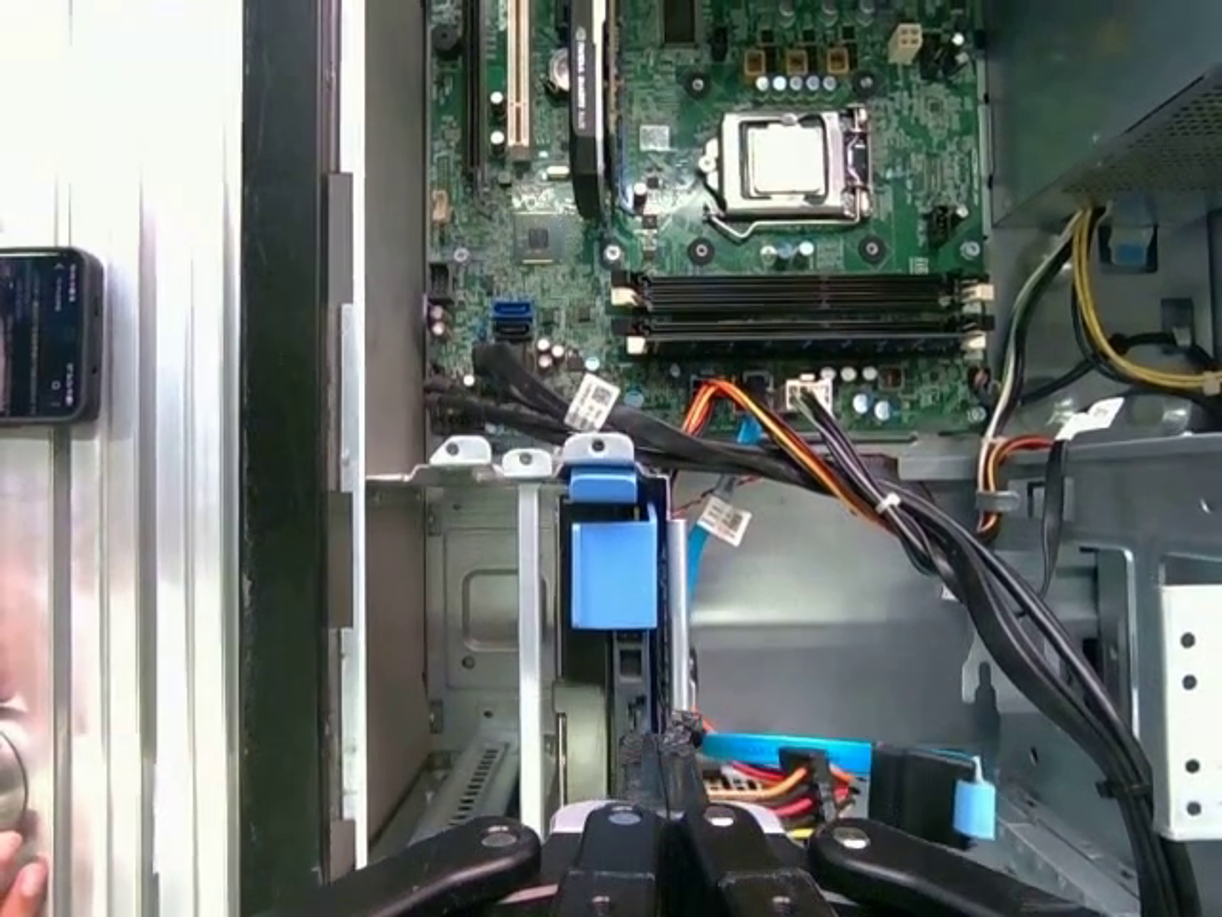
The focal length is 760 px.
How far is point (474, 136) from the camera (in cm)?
32.9
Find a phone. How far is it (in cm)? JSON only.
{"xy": [48, 285], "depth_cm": 33.8}
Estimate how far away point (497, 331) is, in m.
0.326
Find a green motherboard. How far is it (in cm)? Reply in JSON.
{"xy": [892, 67], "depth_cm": 33.6}
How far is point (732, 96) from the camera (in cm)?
33.6
